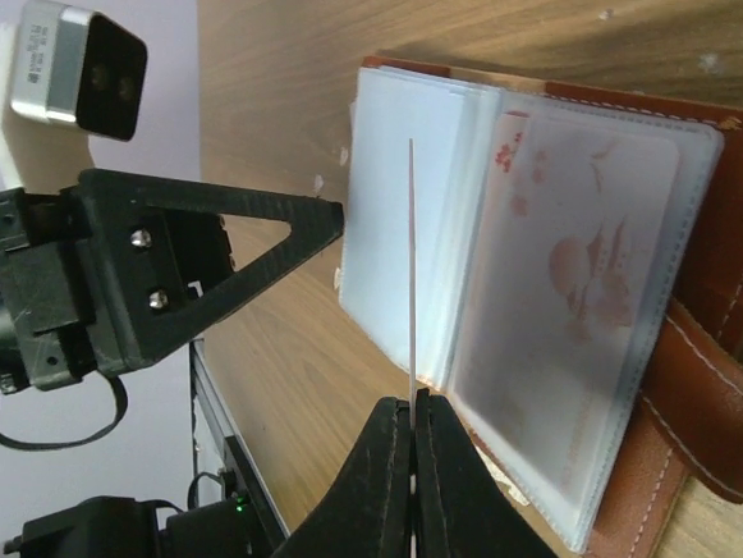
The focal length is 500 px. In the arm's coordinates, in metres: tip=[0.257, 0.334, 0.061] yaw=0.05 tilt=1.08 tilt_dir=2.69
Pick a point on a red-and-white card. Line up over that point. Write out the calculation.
Red-and-white card: at (574, 251)
Where the gripper would land: (549, 393)
Offset right in the picture ≈ 0.008 m
Offset up in the picture ≈ 0.033 m
Picture right, in the arm's axes = (cos(yaw), sin(yaw)) = (cos(0.05), sin(0.05)) = (0.999, 0.050)
Picture up, in the arm's axes = (-sin(yaw), cos(yaw)) = (-0.050, 0.999)
Move = offset right × picture right + offset up × picture up = 0.008 × (0.999, 0.050) + 0.033 × (-0.050, 0.999) = (0.006, 0.033) m
Target = tip + move = (0.257, 0.334) + (0.006, 0.033) = (0.263, 0.367) m
Length of the move = √(0.006² + 0.033²) = 0.034 m
Lined up already (within 0.02 m)? 0.034 ≥ 0.02, so no
